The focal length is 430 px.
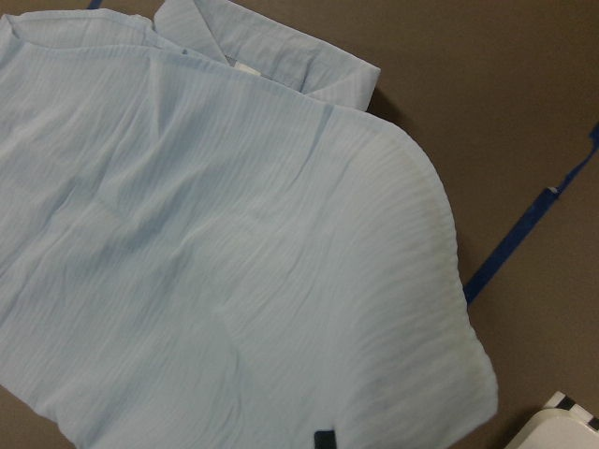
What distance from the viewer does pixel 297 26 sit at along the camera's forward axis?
33.4 centimetres

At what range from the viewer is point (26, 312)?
387 millimetres

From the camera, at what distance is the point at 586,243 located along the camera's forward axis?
10.85 inches

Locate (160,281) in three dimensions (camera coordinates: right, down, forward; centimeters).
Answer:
(-11.5, 4.7, 35.4)

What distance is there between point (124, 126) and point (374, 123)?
0.21 meters

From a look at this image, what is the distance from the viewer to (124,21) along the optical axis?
0.37 m

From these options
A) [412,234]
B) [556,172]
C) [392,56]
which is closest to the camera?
[412,234]

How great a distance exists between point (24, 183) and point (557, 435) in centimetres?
46.4

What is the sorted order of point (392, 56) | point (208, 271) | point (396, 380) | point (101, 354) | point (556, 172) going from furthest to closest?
point (101, 354) → point (208, 271) → point (392, 56) → point (556, 172) → point (396, 380)

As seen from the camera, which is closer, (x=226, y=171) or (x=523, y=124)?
(x=523, y=124)

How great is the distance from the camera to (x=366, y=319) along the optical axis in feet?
0.65

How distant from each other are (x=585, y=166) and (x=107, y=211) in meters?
0.36

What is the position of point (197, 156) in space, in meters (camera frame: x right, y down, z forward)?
(-0.084, -0.054, 0.349)

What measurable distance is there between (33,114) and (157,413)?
0.949 feet

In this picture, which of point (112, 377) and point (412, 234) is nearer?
point (412, 234)

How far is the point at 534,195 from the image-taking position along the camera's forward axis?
285 mm

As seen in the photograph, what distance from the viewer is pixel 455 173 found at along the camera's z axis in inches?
11.75

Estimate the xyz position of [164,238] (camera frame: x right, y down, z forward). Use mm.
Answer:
(-111, 12, 354)

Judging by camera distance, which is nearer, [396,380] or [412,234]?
[396,380]

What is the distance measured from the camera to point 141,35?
0.37 meters

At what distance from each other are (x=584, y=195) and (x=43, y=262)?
0.43m

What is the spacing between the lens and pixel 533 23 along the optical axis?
289 mm

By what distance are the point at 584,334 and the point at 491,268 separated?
6.8cm
